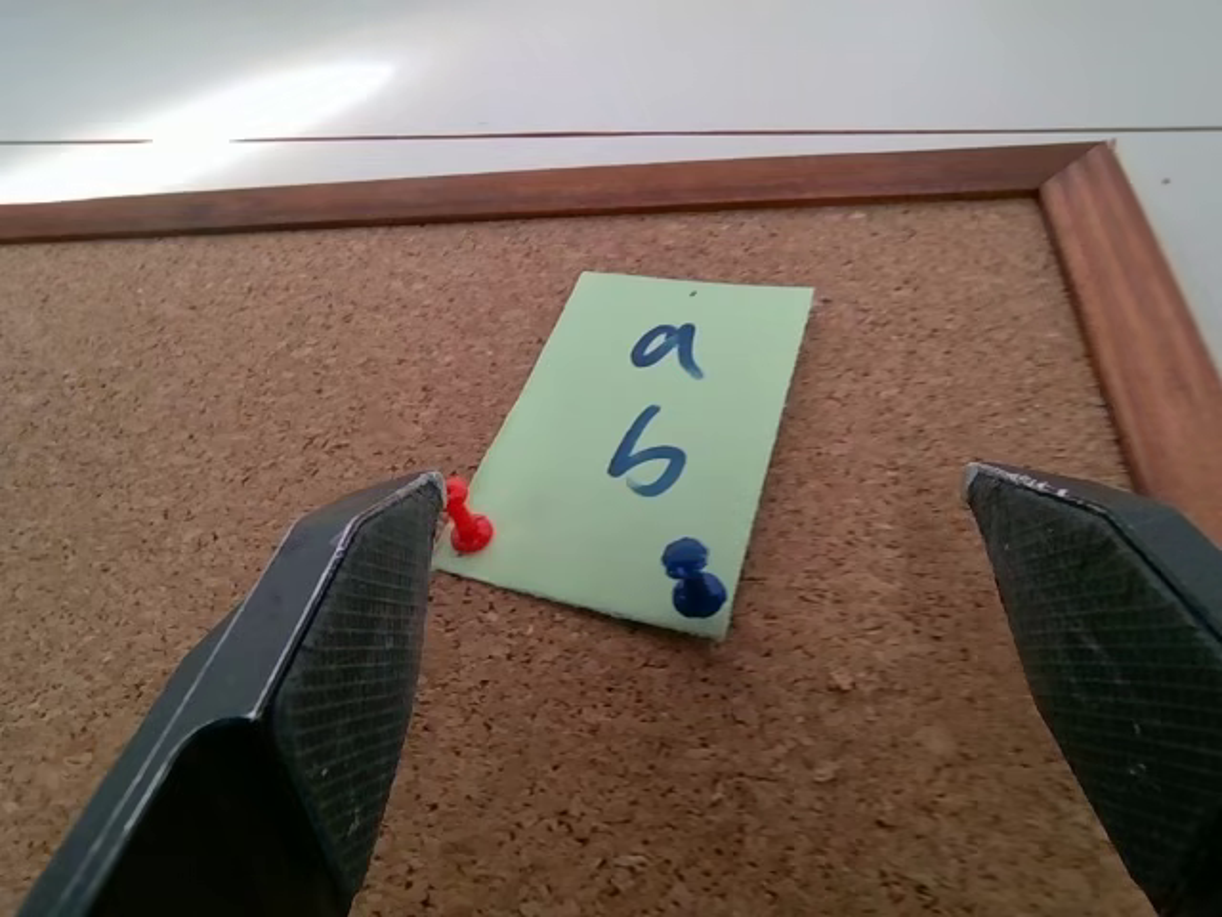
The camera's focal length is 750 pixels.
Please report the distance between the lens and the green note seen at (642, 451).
0.140 metres.
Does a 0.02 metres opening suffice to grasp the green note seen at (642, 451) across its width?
Nope.
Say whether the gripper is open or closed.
It is open.
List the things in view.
A cork board with a wooden frame, a green note, a red pushpin, a blue pushpin, two dark gripper fingers and a white surface.
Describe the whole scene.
A pale green note with the handwritten letters "a" and "b" is on a cork board with a reddish-brown wooden frame. A red pushpin and a blue pushpin are at the note's lower corners. Two dark gripper fingers reach in from the left and right, and a shiny white surface lies beyond the board.
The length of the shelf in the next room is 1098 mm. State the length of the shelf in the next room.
1098 mm
